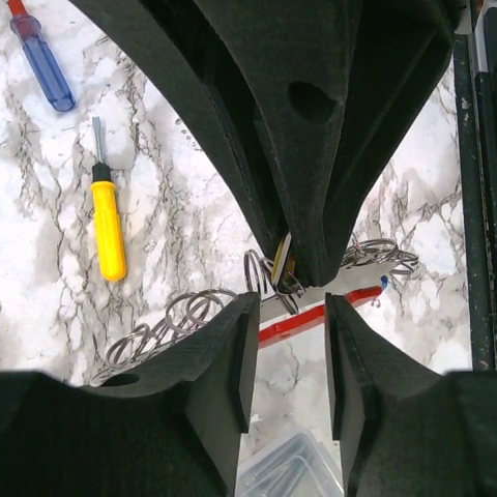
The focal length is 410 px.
(1) In top-left-origin pixel coordinates, is the y of the blue-and-red screwdriver at pixel (24, 25) minus the y of the yellow-handled screwdriver at pixel (107, 220) negative or positive?
Solution: negative
(2) In image coordinates where y increases downward, which object has the smaller y value: the blue-and-red screwdriver at pixel (24, 25) or the yellow-handled screwdriver at pixel (107, 220)?
Solution: the blue-and-red screwdriver
(3) After turning the image a quarter turn counterclockwise, would the yellow-handled screwdriver at pixel (107, 220) sit above or below the blue-and-red screwdriver at pixel (24, 25)?
Solution: above
(4) If the photo is flipped horizontally, on which side of the blue-and-red screwdriver at pixel (24, 25) would the yellow-handled screwdriver at pixel (107, 220) appear: right or left?
Solution: left
